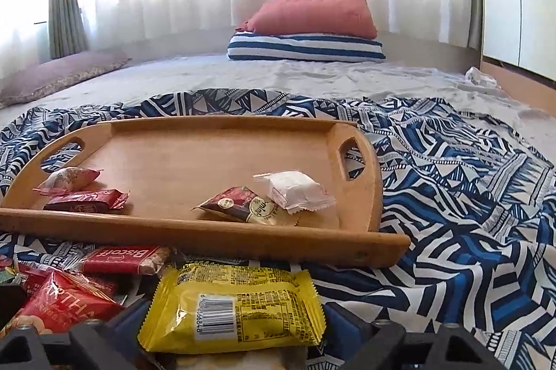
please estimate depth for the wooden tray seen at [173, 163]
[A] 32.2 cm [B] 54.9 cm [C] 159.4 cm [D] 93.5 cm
A
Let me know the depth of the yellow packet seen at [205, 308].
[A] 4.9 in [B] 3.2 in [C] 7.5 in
A
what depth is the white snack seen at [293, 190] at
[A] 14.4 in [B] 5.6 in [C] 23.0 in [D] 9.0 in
D
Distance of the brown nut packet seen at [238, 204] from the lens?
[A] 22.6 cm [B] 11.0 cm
A
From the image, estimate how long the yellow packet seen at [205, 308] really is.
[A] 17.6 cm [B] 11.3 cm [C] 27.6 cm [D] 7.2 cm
D
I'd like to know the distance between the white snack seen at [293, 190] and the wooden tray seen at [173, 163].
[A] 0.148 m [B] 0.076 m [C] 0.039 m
A
